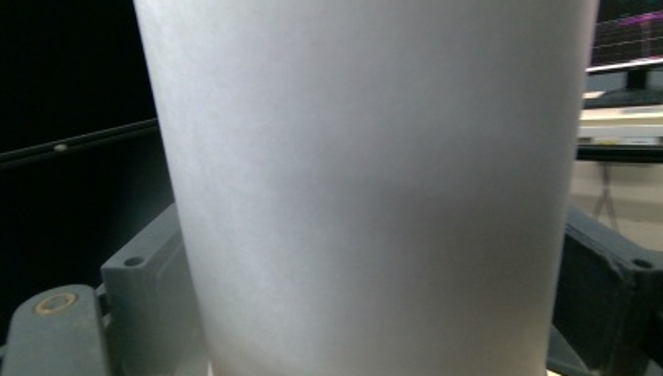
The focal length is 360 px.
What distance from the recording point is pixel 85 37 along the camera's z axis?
1010mm

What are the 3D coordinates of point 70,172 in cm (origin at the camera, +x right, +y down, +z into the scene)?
(-76.1, -4.6, 104.8)

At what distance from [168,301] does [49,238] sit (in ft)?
4.046

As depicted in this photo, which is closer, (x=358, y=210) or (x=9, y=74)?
(x=358, y=210)

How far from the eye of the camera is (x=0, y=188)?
938mm

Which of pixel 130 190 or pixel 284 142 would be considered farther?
pixel 130 190

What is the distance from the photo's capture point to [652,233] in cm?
129.3

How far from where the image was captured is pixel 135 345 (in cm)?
6.7

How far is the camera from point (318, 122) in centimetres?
4.4

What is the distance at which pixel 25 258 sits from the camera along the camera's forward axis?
984 millimetres

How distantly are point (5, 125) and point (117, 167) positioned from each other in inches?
11.30

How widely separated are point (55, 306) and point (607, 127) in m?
1.493

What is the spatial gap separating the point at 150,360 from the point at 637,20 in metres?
2.007

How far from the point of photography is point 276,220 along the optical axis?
1.95 inches

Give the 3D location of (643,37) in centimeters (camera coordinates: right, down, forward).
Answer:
(126.8, -61.0, 145.4)

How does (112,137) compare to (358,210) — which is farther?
(112,137)

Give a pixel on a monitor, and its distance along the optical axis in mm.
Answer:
[640, 30], 1455 mm

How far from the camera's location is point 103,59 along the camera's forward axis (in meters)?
1.057
